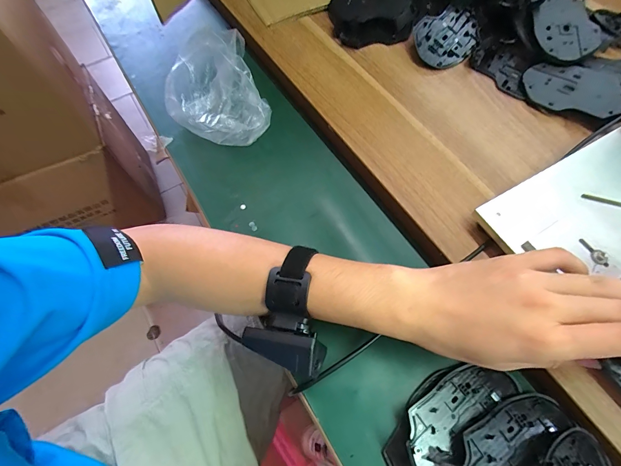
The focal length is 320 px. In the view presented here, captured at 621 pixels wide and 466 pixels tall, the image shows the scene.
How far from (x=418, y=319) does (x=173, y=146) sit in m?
0.361

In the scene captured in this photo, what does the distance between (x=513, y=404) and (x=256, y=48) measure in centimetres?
49.3

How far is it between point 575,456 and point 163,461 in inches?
16.11

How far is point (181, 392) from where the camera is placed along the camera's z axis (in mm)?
416

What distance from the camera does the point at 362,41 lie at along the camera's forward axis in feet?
1.470

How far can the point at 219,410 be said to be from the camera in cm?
42.5

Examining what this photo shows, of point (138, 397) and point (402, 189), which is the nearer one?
point (402, 189)

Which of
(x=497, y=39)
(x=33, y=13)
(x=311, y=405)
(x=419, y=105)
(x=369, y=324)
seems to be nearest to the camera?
(x=369, y=324)

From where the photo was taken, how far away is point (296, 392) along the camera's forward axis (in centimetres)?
29.1

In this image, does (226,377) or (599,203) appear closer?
(599,203)

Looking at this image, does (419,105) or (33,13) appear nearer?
(419,105)

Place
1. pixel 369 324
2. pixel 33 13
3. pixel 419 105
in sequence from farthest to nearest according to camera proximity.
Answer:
1. pixel 33 13
2. pixel 419 105
3. pixel 369 324

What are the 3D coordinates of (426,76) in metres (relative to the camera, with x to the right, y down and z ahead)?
(0.153, -0.207, 0.427)

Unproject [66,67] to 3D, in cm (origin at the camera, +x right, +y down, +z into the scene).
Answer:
(-66.6, -45.3, 88.3)

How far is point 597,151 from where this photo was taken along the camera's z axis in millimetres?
336

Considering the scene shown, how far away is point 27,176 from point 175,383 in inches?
29.12

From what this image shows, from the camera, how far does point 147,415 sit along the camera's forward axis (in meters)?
0.400

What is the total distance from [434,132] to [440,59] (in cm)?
12.4

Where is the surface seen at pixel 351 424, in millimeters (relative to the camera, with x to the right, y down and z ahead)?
(35, 164, 276)

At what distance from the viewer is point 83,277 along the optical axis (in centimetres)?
24.6

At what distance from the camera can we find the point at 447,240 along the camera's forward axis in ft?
1.061

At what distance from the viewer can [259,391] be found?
46.3 cm
